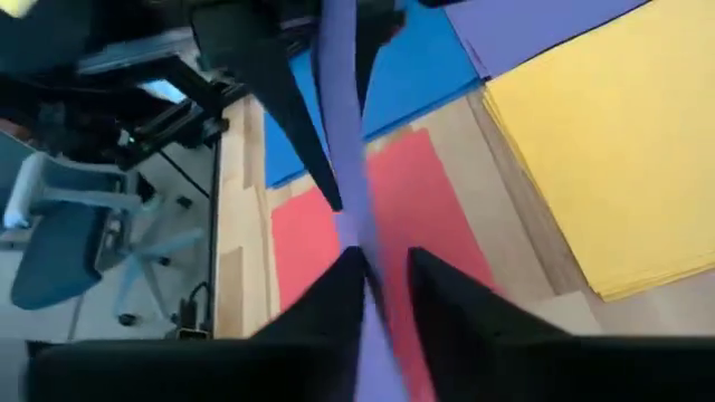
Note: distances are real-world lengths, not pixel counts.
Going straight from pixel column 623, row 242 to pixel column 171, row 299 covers 1.740 m.
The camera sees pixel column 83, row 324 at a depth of 1.798 m.
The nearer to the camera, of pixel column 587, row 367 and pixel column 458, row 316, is pixel column 587, row 367.
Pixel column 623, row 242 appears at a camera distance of 0.278 m.
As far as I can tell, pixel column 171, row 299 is 1.616 m from the camera.
